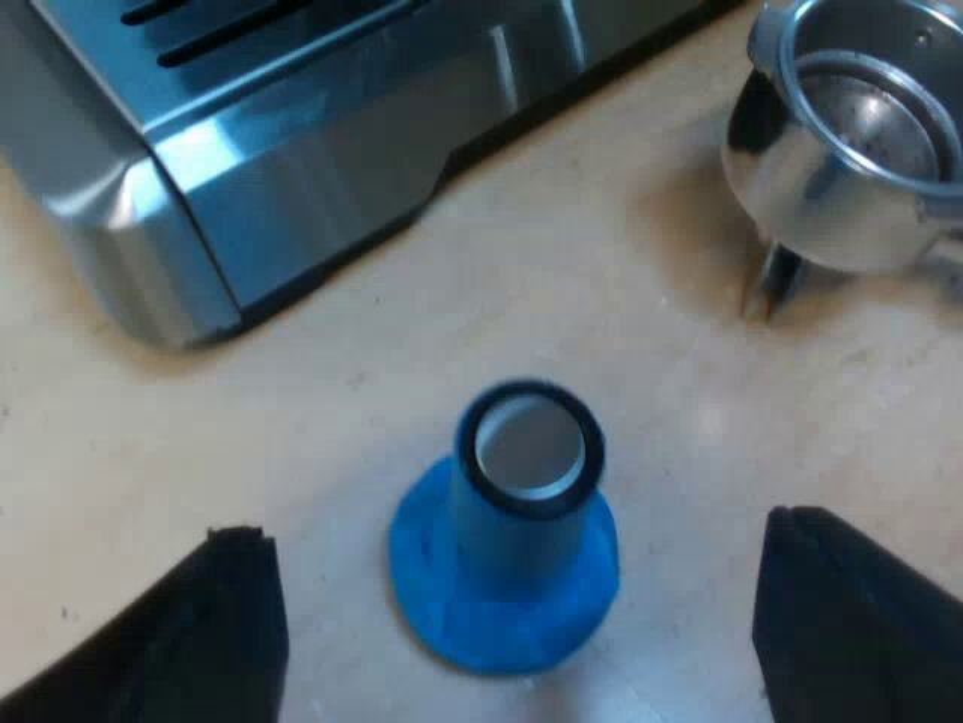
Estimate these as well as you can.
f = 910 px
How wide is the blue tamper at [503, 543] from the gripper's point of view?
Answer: 4.9 centimeters
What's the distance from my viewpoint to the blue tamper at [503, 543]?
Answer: 15.2 centimeters
